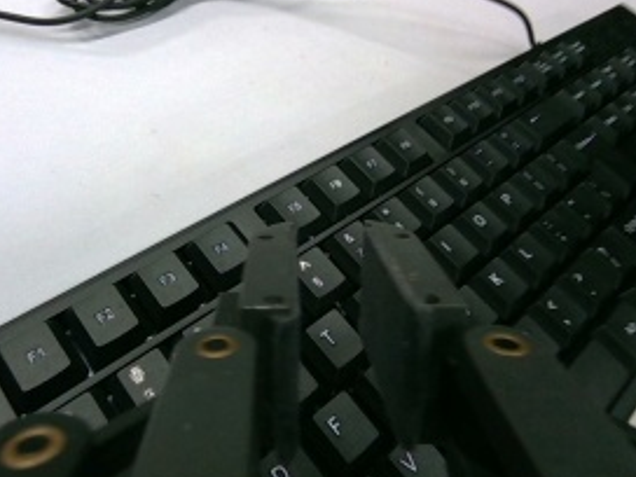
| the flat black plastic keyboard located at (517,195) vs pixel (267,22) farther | pixel (267,22) |
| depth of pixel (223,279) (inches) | 5.7 |
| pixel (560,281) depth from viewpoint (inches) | 7.0 |
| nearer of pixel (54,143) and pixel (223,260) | pixel (223,260) |
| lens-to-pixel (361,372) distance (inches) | 5.6 |
